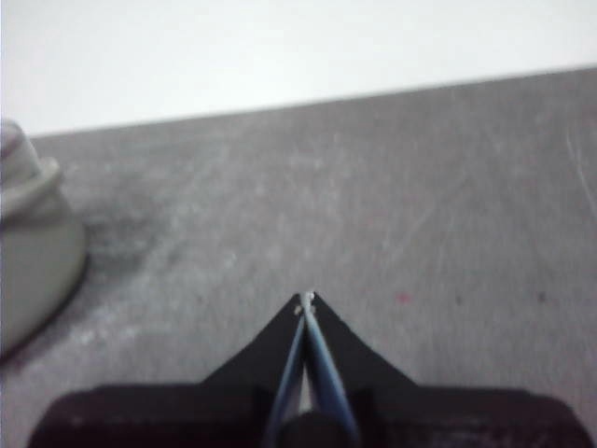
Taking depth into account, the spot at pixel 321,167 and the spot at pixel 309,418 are 45.4 cm apart.
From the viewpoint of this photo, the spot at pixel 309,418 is 7.4 cm away.
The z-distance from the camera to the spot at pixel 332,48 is 72.2 cm.
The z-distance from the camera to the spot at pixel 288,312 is 11.2 cm.
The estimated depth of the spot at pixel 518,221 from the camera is 35.7 cm.
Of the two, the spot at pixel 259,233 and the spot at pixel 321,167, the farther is the spot at pixel 321,167.
